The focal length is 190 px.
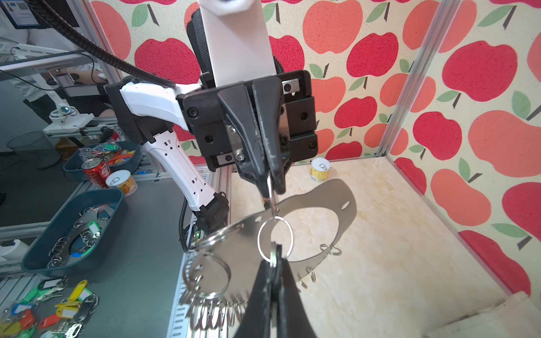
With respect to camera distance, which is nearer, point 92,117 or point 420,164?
point 420,164

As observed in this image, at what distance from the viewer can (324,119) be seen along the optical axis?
789 millimetres

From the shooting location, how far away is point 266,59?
0.15m

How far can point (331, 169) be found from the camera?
81.6cm

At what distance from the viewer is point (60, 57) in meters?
0.61

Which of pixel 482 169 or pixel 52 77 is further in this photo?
pixel 52 77

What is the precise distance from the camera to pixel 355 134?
85.9 centimetres

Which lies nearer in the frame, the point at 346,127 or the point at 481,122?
the point at 481,122

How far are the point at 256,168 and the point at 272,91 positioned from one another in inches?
2.31

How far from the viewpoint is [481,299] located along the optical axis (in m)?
0.47

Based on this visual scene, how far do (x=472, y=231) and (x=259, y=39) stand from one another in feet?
2.70

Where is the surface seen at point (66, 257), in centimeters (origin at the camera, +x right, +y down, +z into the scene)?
(-58.8, 25.7, 53.8)

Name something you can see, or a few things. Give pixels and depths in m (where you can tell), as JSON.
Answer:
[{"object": "keyring", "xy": [336, 252]}, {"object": "floor", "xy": [380, 234], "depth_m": 0.601}]

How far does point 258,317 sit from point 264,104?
0.10 meters

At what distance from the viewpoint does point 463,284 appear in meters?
0.50

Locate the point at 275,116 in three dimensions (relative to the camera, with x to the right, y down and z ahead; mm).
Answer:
(2, -23, 107)

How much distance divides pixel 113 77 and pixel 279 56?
1.673 ft

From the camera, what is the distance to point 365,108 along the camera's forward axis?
786 millimetres
